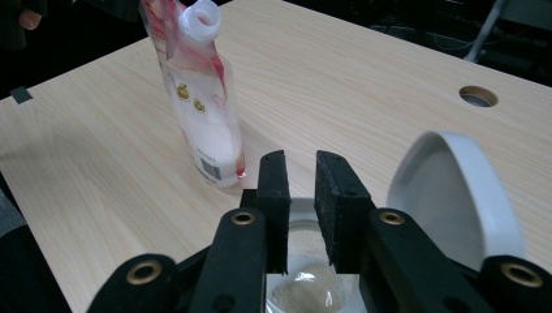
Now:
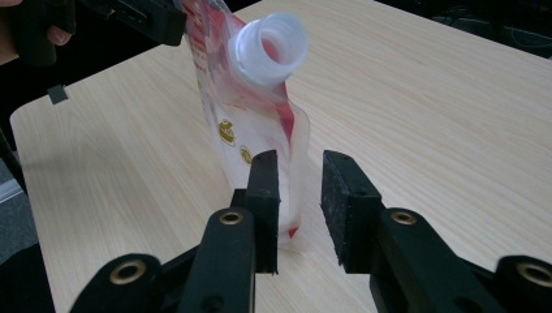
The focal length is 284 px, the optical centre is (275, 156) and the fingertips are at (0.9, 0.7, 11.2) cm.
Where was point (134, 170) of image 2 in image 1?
[106, 151]
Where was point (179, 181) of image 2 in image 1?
[147, 156]
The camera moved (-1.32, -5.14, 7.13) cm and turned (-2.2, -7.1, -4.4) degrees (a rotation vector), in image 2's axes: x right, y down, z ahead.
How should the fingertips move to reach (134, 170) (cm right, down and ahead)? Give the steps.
Same point in image 1: (106, 151)
Lens distortion: small
With the camera's turn undone = (106, 151) rotated by (2.2, 7.1, 4.4) degrees = (151, 130)
Parallax in y = 130 − 170 = -40 px
Pixels from centre = 130 − 156 = -26 px
Depth = (focal length × move down − pixels from centre × move ahead) ÷ parallax = (284 × (-5.14) − (-26) × 7.13) ÷ (-40) = (-1459.76 − (-185.38)) ÷ (-40) = -1274.38 ÷ (-40) = 31.9 cm
Right of the camera = (x − centre x) × depth ÷ focal length = (134 − 275) × 31.9 ÷ 284 = -15.8 cm
Down from the camera = (y − centre y) × depth ÷ focal length = (170 − 156) × 31.9 ÷ 284 = 1.6 cm
Offset = (right, down, depth) − fingertips = (-15.8, 1.6, 31.9) − (0.9, 0.7, 11.2) = (-16.7, 0.9, 20.7) cm
Between the fingers? no
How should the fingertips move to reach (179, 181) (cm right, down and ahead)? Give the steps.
Same point in image 1: (147, 156)
Lens distortion: small
With the camera's turn undone = (147, 156) rotated by (2.2, 7.1, 4.4) degrees = (188, 137)
Parallax in y = 137 − 181 = -44 px
Pixels from centre = 137 − 156 = -19 px
Depth = (focal length × move down − pixels from centre × move ahead) ÷ parallax = (284 × (-5.14) − (-19) × 7.13) ÷ (-44) = (-1459.76 − (-135.47)) ÷ (-44) = -1324.29 ÷ (-44) = 30.1 cm
Right of the camera = (x − centre x) × depth ÷ focal length = (179 − 275) × 30.1 ÷ 284 = -10.2 cm
Down from the camera = (y − centre y) × depth ÷ focal length = (181 − 156) × 30.1 ÷ 284 = 2.6 cm
Offset = (right, down, depth) − fingertips = (-10.2, 2.6, 30.1) − (0.9, 0.7, 11.2) = (-11.1, 1.9, 18.9) cm
Between the fingers? no
